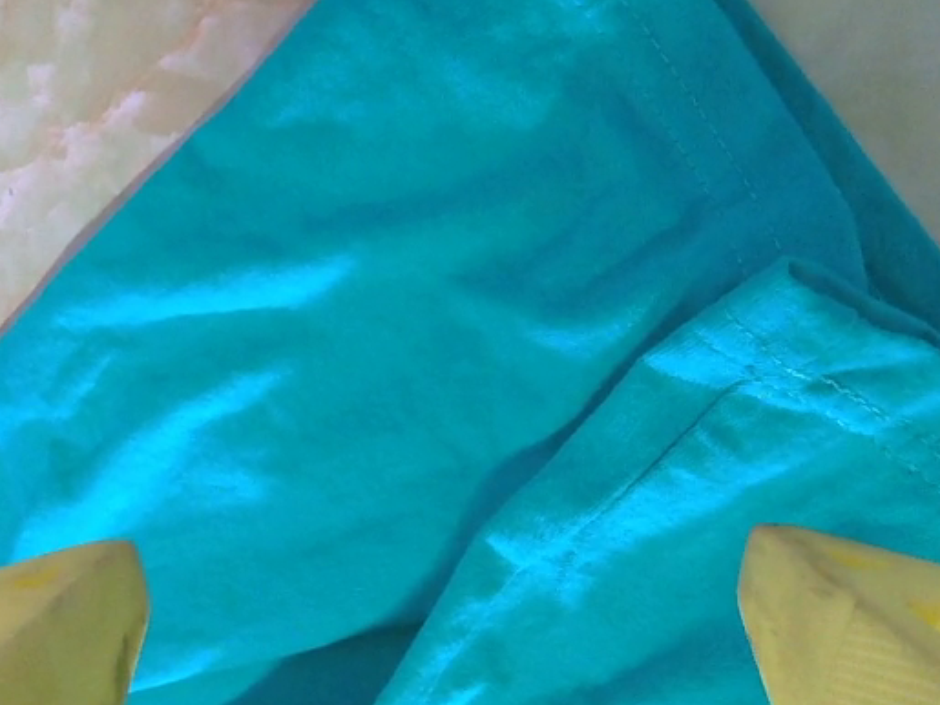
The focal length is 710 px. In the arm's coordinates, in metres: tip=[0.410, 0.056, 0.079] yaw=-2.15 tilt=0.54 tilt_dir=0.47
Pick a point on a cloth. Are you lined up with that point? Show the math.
Cloth: at (526, 296)
Where the gripper would land: (561, 433)
Offset right in the picture ≈ -0.009 m
Offset up in the picture ≈ 0.025 m
Picture right, in the arm's axes = (cos(yaw), sin(yaw)) = (cos(-2.15), sin(-2.15)) = (-0.547, -0.837)
Picture up, in the arm's axes = (-sin(yaw), cos(yaw)) = (0.837, -0.547)
Move = offset right × picture right + offset up × picture up = -0.009 × (-0.547, -0.837) + 0.025 × (0.837, -0.547) = (0.026, -0.006) m
Target = tip + move = (0.410, 0.056) + (0.026, -0.006) = (0.436, 0.050) m
Distance to move = √(0.026² + (-0.006)²) = 0.027 m
Lined up (within 0.02 m)? 0.027 ≥ 0.02, so no
